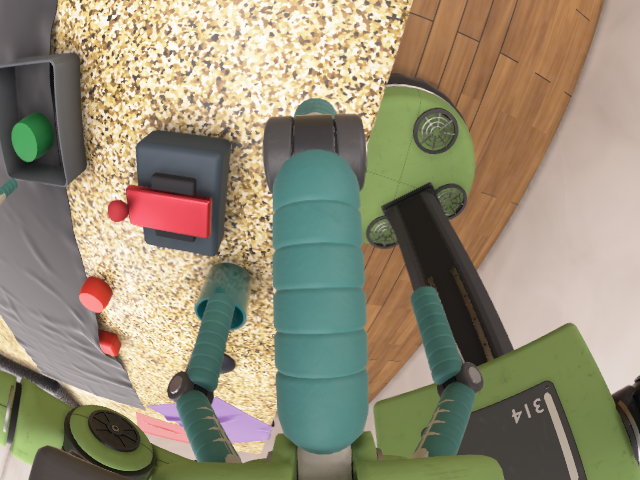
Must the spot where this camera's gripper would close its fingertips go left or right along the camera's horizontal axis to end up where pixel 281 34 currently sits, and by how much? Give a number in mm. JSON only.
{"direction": "left", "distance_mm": 38}

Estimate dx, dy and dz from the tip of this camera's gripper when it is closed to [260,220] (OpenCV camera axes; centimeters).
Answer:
(-7.7, -3.0, 26.4)

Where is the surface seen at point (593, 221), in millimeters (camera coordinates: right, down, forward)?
(951, -64, 800)

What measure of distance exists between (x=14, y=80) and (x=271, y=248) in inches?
17.66

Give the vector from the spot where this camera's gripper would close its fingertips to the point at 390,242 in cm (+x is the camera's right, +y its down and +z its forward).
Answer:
(23.5, 0.3, 89.9)

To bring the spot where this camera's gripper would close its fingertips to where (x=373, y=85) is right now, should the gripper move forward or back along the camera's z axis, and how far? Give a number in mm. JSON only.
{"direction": "forward", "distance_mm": 162}

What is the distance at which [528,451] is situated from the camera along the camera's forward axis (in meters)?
0.211

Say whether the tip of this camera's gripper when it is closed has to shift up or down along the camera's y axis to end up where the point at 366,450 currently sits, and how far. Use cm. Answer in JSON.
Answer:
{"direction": "down", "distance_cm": 2.6}

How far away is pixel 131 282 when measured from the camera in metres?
0.468

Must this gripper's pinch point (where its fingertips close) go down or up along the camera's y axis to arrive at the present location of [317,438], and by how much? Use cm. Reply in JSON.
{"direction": "down", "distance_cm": 2.1}

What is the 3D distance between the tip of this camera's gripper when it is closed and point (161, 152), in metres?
0.239

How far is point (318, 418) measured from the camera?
3.7cm

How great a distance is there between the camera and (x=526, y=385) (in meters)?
0.262

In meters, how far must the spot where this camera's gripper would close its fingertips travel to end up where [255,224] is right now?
0.282

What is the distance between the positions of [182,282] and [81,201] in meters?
0.206

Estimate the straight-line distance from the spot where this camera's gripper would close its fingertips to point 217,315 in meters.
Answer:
0.055

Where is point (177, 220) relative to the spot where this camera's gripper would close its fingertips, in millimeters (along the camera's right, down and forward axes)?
(-153, -26, 180)

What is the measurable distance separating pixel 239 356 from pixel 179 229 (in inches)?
14.89

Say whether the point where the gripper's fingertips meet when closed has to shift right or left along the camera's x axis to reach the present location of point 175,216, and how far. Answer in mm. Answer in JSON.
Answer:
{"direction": "left", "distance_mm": 154}

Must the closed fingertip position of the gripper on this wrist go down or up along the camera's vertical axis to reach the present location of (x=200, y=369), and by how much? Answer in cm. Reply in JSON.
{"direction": "down", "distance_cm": 4.6}
